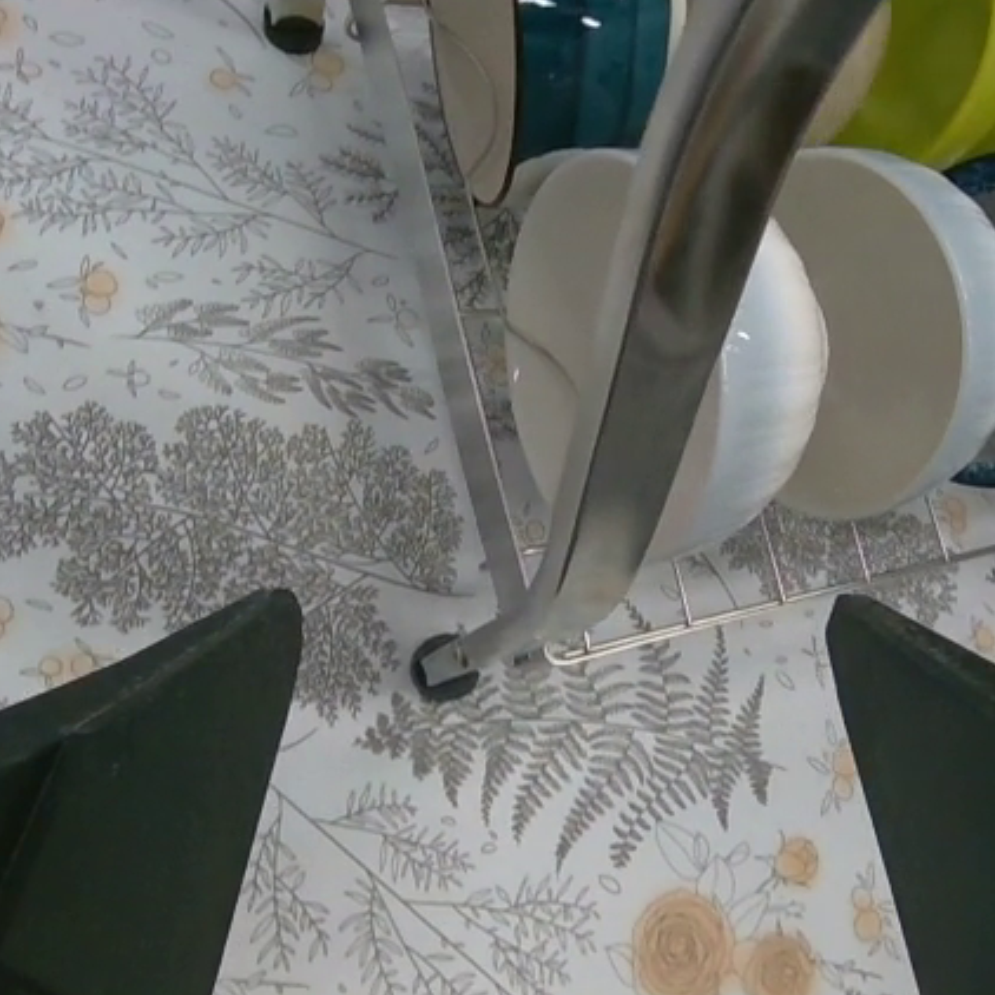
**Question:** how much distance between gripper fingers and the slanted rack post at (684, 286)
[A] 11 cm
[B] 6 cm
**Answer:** B

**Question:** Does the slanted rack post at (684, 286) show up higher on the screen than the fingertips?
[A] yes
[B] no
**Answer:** A

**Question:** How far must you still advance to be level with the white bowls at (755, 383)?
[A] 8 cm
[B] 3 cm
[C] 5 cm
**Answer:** A

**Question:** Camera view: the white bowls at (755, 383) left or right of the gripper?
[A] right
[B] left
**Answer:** A

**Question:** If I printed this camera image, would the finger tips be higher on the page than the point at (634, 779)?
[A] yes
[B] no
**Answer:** A

